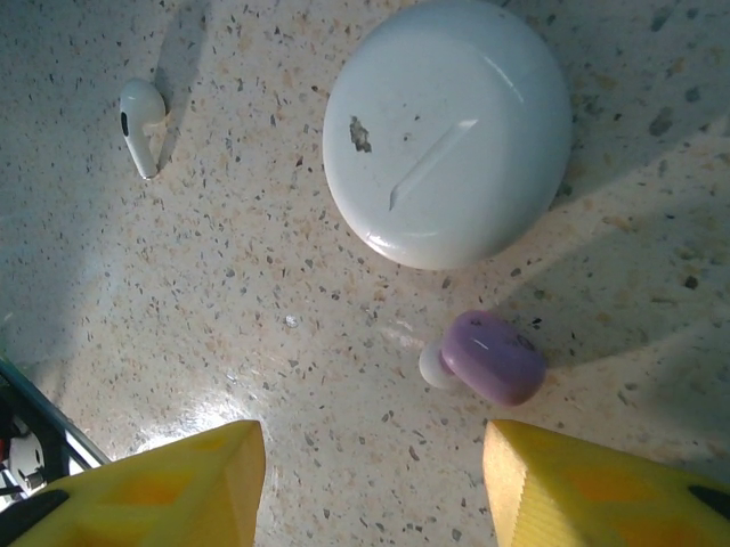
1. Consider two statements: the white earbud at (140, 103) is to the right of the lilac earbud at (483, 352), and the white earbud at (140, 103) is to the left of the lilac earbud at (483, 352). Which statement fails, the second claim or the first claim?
the first claim
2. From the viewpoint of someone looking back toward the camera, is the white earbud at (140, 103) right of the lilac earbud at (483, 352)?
yes
